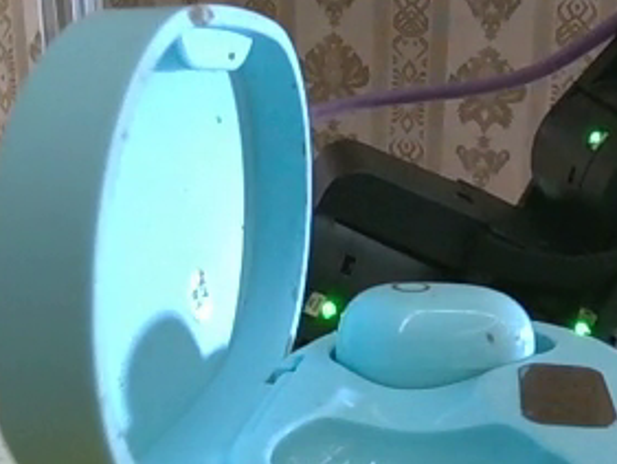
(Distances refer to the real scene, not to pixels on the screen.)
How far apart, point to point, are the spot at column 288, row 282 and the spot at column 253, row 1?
70.8 cm.
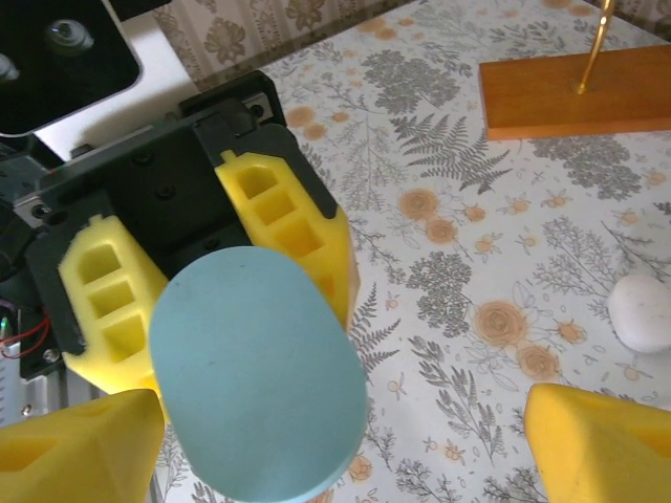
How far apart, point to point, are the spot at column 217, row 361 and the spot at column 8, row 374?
45.0 cm.
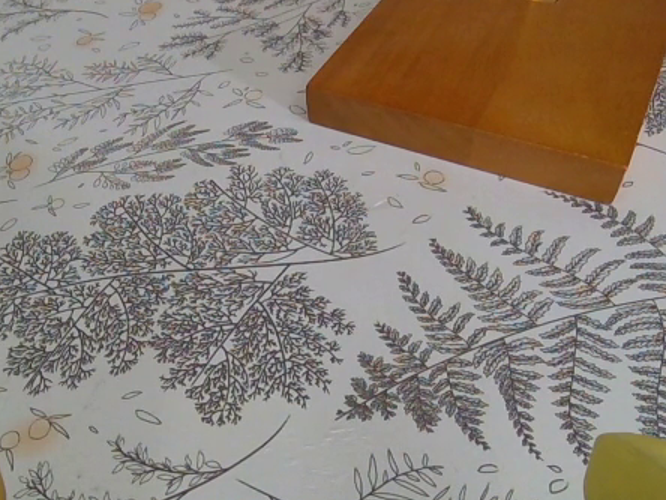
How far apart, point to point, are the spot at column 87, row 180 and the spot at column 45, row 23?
15.1 cm.
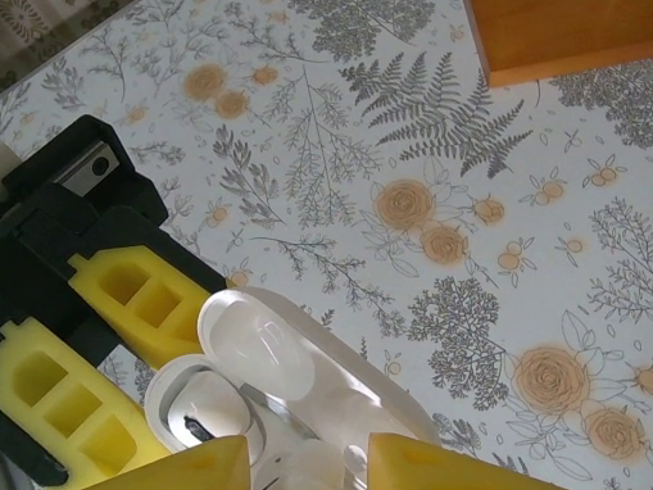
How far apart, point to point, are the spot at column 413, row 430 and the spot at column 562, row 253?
26.9 cm.
